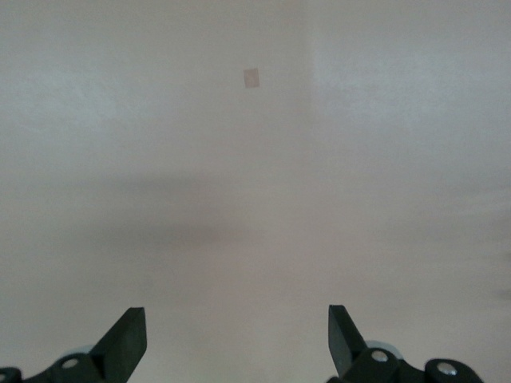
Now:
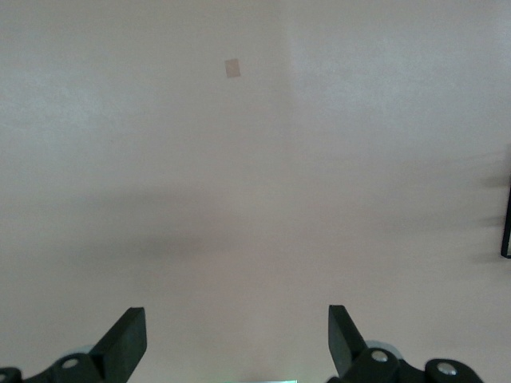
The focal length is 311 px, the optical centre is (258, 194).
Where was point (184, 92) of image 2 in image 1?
[200, 100]
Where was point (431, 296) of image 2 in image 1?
[448, 330]
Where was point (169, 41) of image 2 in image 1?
[188, 47]
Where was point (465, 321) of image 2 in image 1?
[485, 360]
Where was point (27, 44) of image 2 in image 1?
[46, 45]
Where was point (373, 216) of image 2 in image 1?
[390, 241]
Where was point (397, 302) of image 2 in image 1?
[410, 333]
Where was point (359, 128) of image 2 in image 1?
[382, 148]
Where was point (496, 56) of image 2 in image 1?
out of view
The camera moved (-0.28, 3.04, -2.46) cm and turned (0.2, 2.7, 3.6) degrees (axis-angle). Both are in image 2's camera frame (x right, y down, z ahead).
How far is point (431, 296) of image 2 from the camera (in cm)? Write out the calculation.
In image 1: (448, 330)
Lens distortion: small
With the camera's turn undone = (448, 330) rotated by (-0.2, -2.7, -3.6) degrees = (437, 316)
Shift in y = 316 - 296 = 20 px
Pixels from centre = 316 - 194 = 122 px
Depth = (focal length * move down - pixels from centre * move ahead) / shift = (311 * 3.04 - 122 * (-2.46)) / 20 = (945.44 - (-300.12)) / 20 = 1245.56 / 20 = 62.3 cm
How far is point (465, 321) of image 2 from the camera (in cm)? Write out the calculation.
In image 1: (485, 360)
Lens distortion: small
With the camera's turn undone = (485, 360) rotated by (-0.2, -2.7, -3.6) degrees = (473, 342)
Shift in y = 342 - 321 = 21 px
Pixels from centre = 342 - 194 = 148 px
Depth = (focal length * move down - pixels from centre * move ahead) / shift = (311 * 3.04 - 148 * (-2.46)) / 21 = (945.44 - (-364.08)) / 21 = 1309.52 / 21 = 62.4 cm
